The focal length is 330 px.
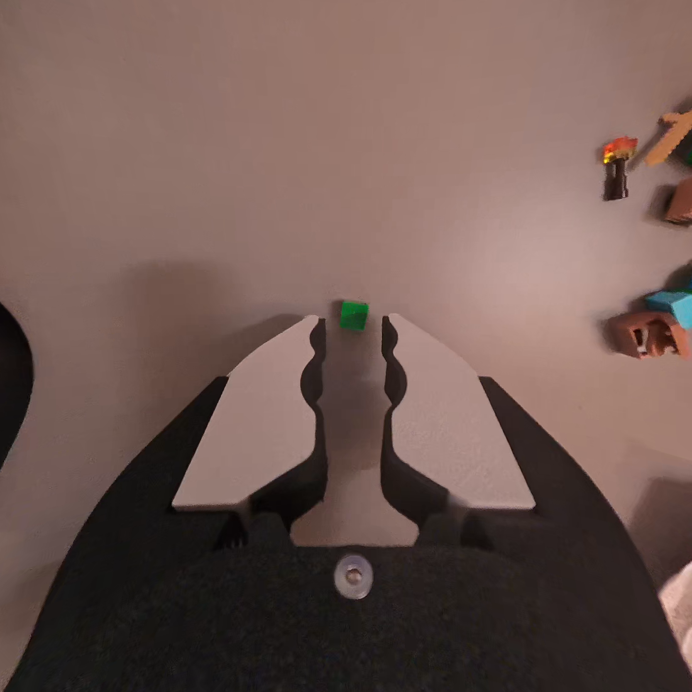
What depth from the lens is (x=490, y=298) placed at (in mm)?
159

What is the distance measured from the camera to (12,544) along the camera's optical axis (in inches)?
7.95

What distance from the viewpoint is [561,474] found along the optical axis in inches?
2.66

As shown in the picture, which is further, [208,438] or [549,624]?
[208,438]

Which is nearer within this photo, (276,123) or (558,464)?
(558,464)

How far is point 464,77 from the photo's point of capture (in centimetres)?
14.2

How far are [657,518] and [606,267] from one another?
0.452 feet

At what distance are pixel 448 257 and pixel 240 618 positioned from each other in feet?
0.492

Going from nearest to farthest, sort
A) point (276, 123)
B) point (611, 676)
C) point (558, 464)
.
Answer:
point (611, 676), point (558, 464), point (276, 123)

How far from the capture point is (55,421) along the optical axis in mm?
186

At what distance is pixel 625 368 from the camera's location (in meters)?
0.161

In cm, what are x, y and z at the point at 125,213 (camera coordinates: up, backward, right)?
(6.4, -16.2, -10.6)

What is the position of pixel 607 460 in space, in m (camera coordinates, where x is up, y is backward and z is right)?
(-0.059, -0.171, 0.136)

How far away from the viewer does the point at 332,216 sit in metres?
0.157

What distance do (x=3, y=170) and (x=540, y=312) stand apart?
0.266 metres

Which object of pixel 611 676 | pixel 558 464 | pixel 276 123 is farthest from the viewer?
pixel 276 123

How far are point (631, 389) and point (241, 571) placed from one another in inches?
7.63

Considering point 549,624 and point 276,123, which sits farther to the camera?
point 276,123

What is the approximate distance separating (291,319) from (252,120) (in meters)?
0.091

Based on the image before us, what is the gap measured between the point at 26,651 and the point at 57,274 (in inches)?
6.96

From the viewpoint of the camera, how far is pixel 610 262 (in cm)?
15.3

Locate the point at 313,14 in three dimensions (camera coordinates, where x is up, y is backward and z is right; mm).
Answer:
(142, -141, -14)

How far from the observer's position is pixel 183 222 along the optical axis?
16.2cm
